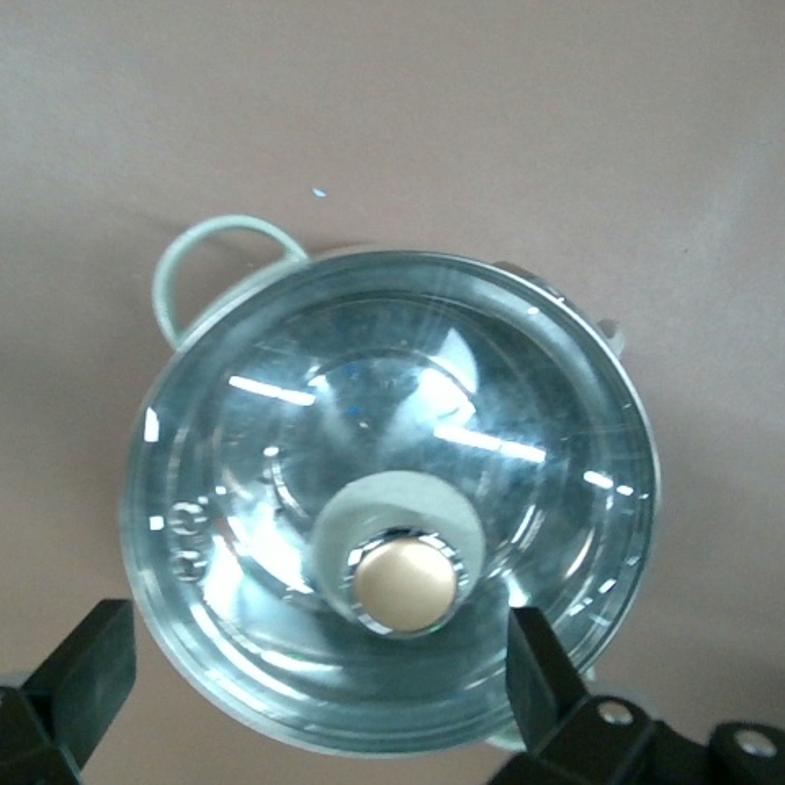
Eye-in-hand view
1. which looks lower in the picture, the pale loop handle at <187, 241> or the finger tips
The finger tips.
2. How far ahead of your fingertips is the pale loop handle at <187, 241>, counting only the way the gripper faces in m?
0.114 meters.
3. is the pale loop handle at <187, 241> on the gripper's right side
No.
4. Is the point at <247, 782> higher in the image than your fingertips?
No.
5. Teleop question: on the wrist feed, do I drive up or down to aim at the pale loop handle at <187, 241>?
Up.
